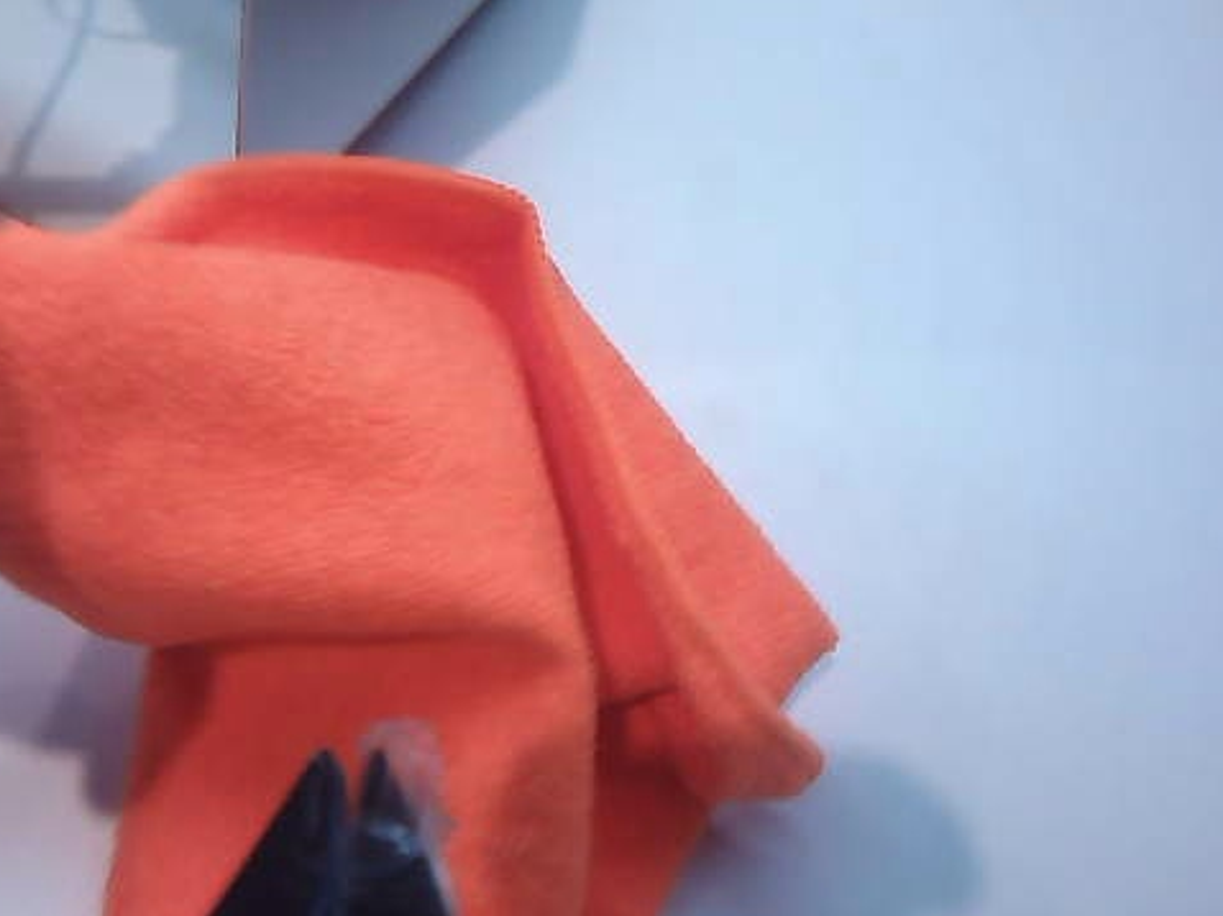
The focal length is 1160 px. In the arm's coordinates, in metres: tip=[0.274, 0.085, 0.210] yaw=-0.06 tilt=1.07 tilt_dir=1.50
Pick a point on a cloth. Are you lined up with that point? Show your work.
Cloth: pixel (292, 426)
Where the gripper would land if lowered vertically: (398, 908)
Offset right in the picture ~ -0.019 m
Offset up in the picture ~ 0.067 m
Picture right, in the arm's axes = (cos(yaw), sin(yaw)) = (cos(-0.06), sin(-0.06)) = (0.998, -0.060)
Picture up, in the arm's axes = (-sin(yaw), cos(yaw)) = (0.060, 0.998)
Move = offset right * picture right + offset up * picture up = -0.019 * (0.998, -0.060) + 0.067 * (0.060, 0.998) = (-0.015, 0.068) m
New position = tip + move = (0.274, 0.085) + (-0.015, 0.068) = (0.259, 0.153) m
Length of the move = sqrt((-0.015)**2 + 0.068**2) = 0.070 m
Lined up (within 0.02 m)? 0.070 >= 0.02, so no
